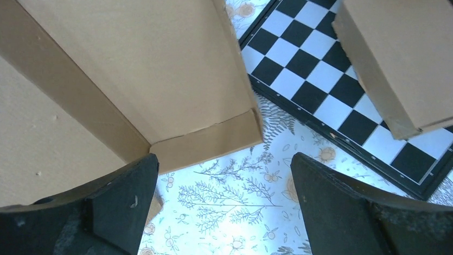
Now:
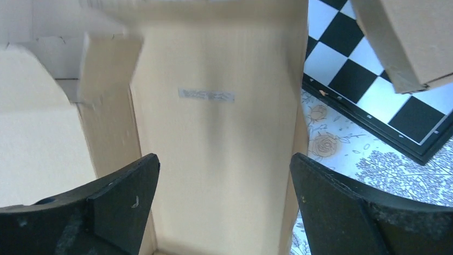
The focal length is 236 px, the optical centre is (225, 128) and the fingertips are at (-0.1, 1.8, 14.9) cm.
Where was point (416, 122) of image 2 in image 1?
[413, 165]
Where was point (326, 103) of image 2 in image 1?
[335, 145]
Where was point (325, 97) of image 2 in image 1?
[335, 139]
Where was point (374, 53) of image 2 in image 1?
[374, 106]
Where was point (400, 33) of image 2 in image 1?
[395, 89]
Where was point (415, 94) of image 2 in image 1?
[411, 140]
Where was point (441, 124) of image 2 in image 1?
[434, 167]
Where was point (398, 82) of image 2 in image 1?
[396, 129]
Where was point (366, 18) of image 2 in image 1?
[366, 78]
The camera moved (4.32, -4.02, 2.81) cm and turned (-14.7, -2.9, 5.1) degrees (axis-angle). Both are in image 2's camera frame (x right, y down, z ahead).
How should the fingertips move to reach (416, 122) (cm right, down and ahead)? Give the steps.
In image 1: (413, 165)
Lens distortion: small
Corrected for the turn = (413, 165) rotated by (14.7, 2.9, -5.1) degrees = (434, 86)
Disparity in y = 86 - 122 = -36 px
Pixels from centre = 86 - 128 = -42 px
Depth = (focal length * move down - pixels from centre * move ahead) / disparity = (236 * (-4.02) - (-42) * 2.81) / (-36) = (-948.72 - (-118.02)) / (-36) = -830.7 / (-36) = 23.1 cm
Right of the camera ~ 19.0 cm
Down from the camera ~ -0.6 cm
From the fingertips = (right, down, depth) - fingertips = (19.0, -0.6, 23.1) - (-0.1, 1.8, 14.9) = (19.1, -2.4, 8.2) cm
Would the fingertips close on that exact spot? no
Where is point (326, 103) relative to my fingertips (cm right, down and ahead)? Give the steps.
In image 1: (335, 145)
Lens distortion: small
Corrected for the turn = (335, 145) rotated by (14.7, 2.9, -5.1) degrees = (351, 73)
Disparity in y = 73 - 103 = -30 px
Pixels from centre = 73 - 128 = -55 px
Depth = (focal length * move down - pixels from centre * move ahead) / disparity = (236 * (-4.02) - (-55) * 2.81) / (-30) = (-948.72 - (-154.55)) / (-30) = -794.17 / (-30) = 26.5 cm
Right of the camera = (x - centre x) * depth / focal length = (326 - 225) * 26.5 / 236 = 11.3 cm
Down from the camera = (y - centre y) * depth / focal length = (103 - 128) * 26.5 / 236 = -2.8 cm
From the fingertips = (right, down, depth) - fingertips = (11.3, -2.8, 26.5) - (-0.1, 1.8, 14.9) = (11.4, -4.6, 11.6) cm
Would the fingertips close on that exact spot? no
